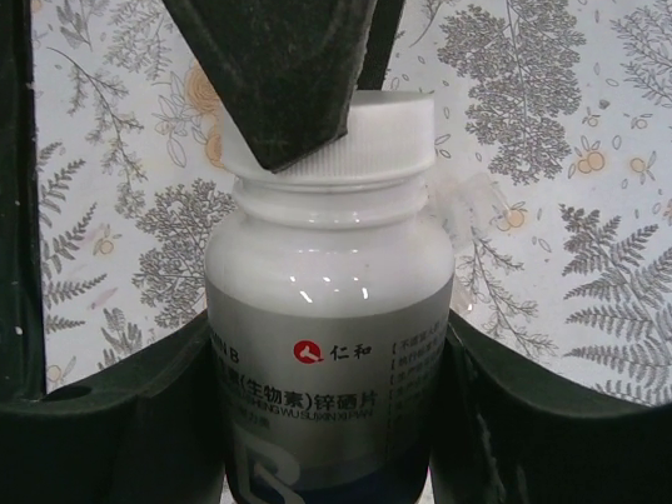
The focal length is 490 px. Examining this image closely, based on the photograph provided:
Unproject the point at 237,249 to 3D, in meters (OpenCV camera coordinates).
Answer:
(-0.018, 0.000, 0.088)

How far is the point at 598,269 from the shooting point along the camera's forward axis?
269mm

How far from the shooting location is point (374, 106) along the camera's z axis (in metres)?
0.075

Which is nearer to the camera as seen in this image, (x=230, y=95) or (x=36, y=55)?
(x=230, y=95)

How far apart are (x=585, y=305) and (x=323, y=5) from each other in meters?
0.252

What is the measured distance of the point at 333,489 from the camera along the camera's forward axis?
0.315 feet

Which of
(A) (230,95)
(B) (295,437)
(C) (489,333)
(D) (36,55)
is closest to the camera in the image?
(A) (230,95)

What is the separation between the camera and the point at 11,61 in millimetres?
306

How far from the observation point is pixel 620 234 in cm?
27.2

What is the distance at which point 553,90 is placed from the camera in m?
0.291

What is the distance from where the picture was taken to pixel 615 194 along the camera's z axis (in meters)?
0.277

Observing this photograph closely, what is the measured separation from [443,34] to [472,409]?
0.270 metres

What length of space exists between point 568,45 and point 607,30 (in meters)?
0.027

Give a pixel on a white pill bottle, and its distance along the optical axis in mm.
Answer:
(328,359), 84 mm

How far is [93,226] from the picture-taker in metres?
0.281

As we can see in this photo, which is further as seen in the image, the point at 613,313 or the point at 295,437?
the point at 613,313

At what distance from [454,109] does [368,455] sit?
0.786ft

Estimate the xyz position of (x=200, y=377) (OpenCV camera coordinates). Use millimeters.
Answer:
(-27, 25, 99)
